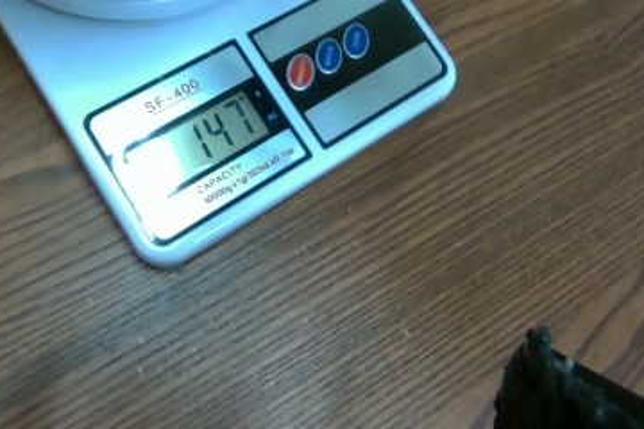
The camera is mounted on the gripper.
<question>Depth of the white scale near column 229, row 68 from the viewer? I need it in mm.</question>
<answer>about 226 millimeters</answer>
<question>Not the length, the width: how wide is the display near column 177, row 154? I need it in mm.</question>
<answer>about 21 millimeters</answer>
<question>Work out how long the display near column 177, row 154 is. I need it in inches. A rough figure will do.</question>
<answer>about 2 inches</answer>
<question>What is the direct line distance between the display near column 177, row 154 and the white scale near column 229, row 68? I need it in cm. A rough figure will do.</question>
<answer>about 4 centimeters</answer>
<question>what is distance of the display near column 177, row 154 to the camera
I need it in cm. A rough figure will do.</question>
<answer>about 21 centimeters</answer>
